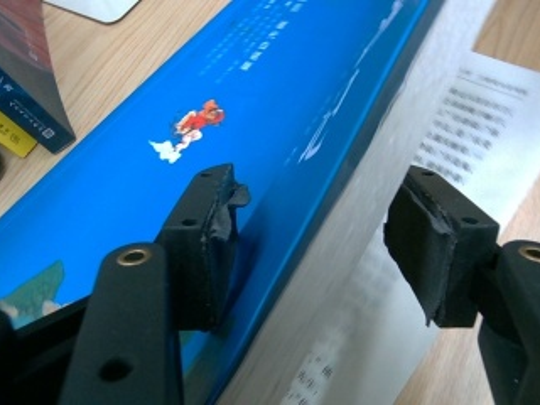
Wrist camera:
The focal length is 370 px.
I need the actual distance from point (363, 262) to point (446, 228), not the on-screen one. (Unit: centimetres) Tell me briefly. About 8.2 centimetres.
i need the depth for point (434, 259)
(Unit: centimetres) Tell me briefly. I'd estimate 7.6 centimetres.
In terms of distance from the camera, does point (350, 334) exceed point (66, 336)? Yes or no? Yes
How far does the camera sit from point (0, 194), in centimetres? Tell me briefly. About 21.0 centimetres.
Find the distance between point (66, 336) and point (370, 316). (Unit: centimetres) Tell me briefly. Roughly 11.0 centimetres in a straight line.
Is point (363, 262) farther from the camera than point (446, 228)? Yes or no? Yes
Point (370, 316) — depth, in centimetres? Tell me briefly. It's roughly 14.3 centimetres from the lens.
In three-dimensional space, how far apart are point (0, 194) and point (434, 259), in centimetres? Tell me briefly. That's roughly 22.9 centimetres.
